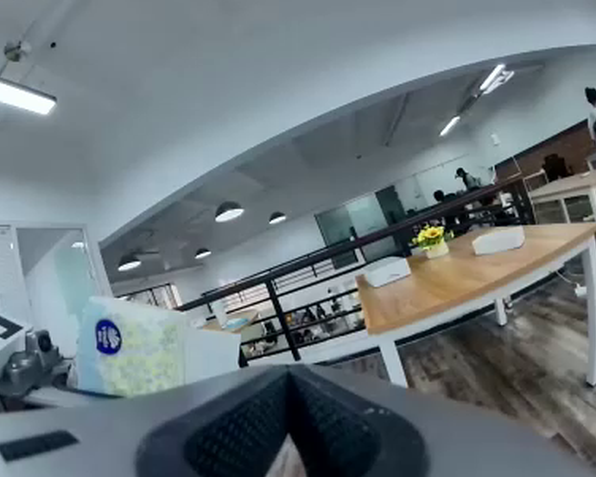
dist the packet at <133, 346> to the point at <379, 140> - 6.87 m
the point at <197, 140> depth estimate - 2.24 m
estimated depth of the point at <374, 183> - 6.20 m
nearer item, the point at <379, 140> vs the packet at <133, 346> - the packet at <133, 346>
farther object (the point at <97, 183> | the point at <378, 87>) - the point at <97, 183>
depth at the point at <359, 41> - 1.91 m
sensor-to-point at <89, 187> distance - 2.61 m
